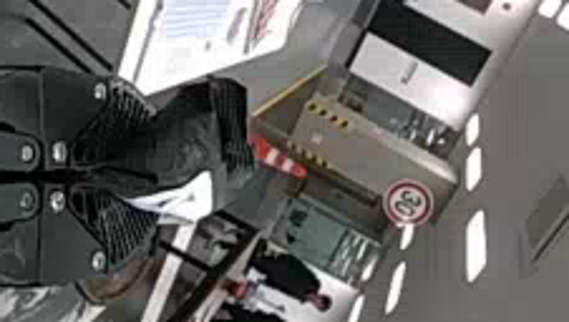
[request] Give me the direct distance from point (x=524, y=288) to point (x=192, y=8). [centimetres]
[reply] 328.0 cm
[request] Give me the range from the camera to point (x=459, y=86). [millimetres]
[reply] 8920 mm
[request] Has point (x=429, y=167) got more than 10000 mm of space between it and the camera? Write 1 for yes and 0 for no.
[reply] 0
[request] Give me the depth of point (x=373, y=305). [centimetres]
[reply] 888.3 cm
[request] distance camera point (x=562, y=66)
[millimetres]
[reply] 5497 mm
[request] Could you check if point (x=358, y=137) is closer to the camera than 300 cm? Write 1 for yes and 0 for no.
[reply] 0
